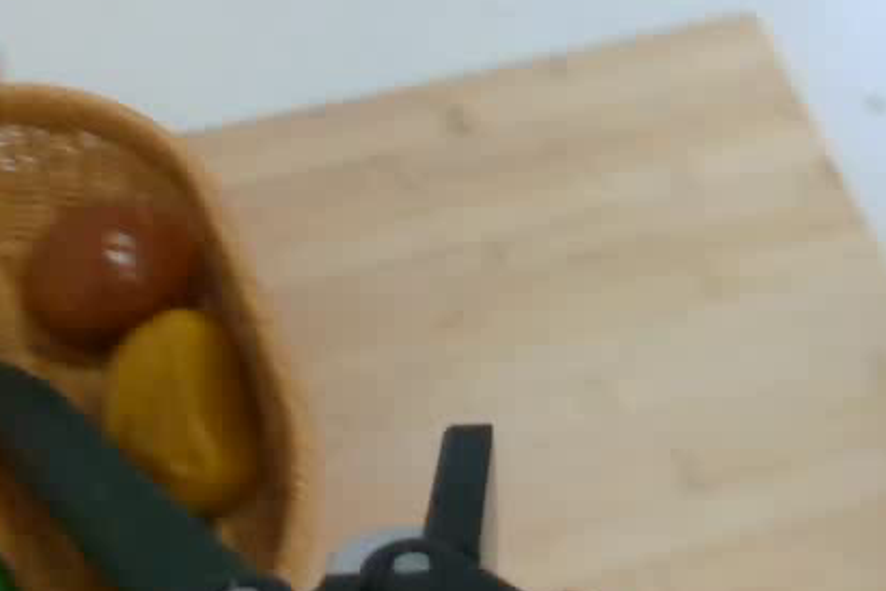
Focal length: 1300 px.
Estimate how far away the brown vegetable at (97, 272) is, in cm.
57.5
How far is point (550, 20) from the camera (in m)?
0.769
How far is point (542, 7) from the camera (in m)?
0.775
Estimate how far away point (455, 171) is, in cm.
69.7
